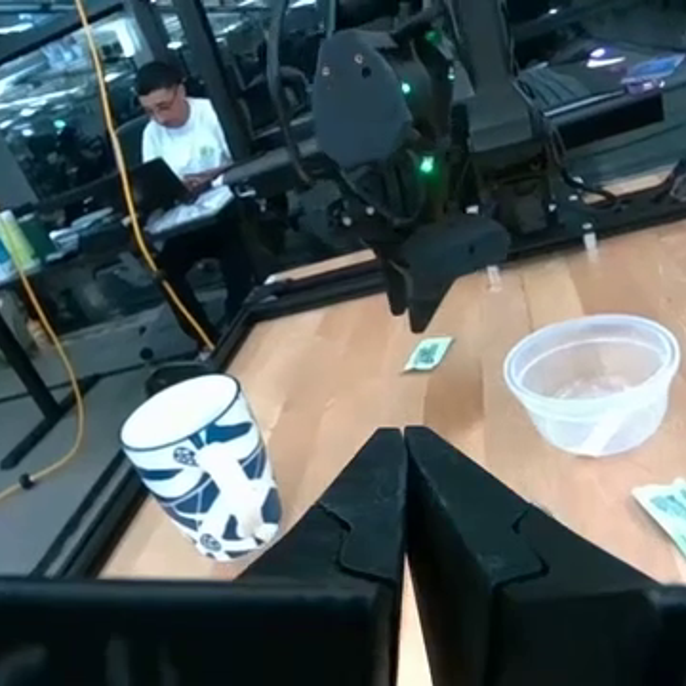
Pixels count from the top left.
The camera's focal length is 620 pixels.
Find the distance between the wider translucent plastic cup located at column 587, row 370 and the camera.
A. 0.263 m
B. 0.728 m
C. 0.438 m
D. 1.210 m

C

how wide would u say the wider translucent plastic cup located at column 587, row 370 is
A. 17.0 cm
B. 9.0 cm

B

